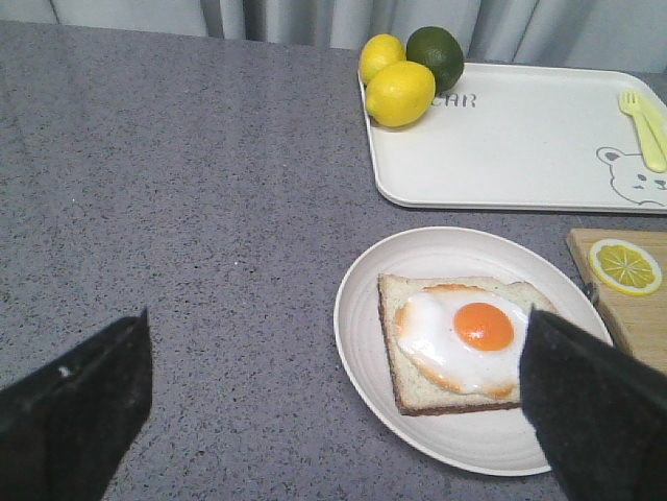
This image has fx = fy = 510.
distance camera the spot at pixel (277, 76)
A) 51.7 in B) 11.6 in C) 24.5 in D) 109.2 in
C)
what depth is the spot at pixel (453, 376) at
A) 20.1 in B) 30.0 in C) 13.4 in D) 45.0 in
C)
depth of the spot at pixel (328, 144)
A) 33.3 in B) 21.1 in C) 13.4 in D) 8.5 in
B)
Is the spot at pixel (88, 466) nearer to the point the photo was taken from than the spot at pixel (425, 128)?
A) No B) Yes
B)
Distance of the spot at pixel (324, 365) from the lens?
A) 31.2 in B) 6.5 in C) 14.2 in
C)
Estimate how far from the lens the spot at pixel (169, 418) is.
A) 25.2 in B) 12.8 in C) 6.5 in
B)
